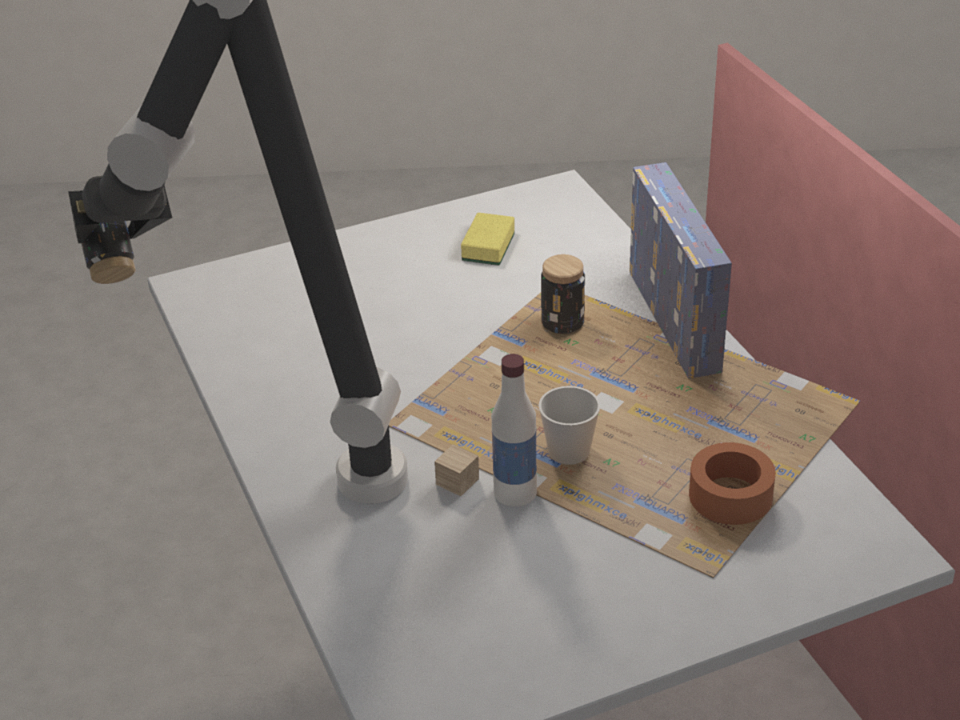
### How far off is the box at <679, 270> from whoever took this picture, in metres?
It's roughly 2.31 metres from the lens.

### Which sits closer to the camera, the cup at <569, 422> or pixel <765, 247>, in this frame?
Looks like the cup at <569, 422>.

### Estimate the distance that separates the cup at <569, 422> and the block at <457, 470>. (in metres)
roughly 0.20 metres

### From where this photo was taken, how far away is pixel <774, 1>, in metres?
Close to 4.41 metres.

### is the block at <457, 470> closer than 4 metres to the camera
yes

### I want to know how far pixel <102, 238> is from the camera. (in metres)
2.01 metres or so.

### how far behind pixel <642, 432>, depth-wise, is pixel <575, 218>, in metres?
Around 0.46 metres, I think.

